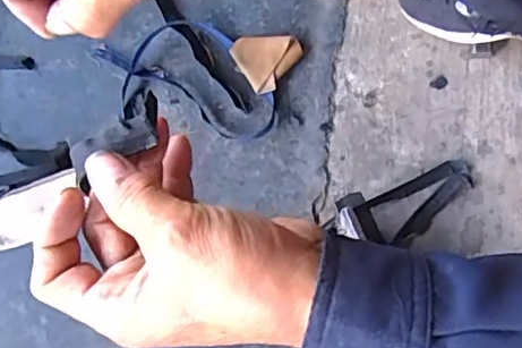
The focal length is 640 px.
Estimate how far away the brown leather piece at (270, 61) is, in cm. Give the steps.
Endpoints: (229, 54), (303, 54)
Physical span ≈ 9.5 cm
Span in the image = 303 - 229 = 74 px
Depth = focal length × physical span / span in the image = 640 × 9.5 / 74 = 82.2 cm
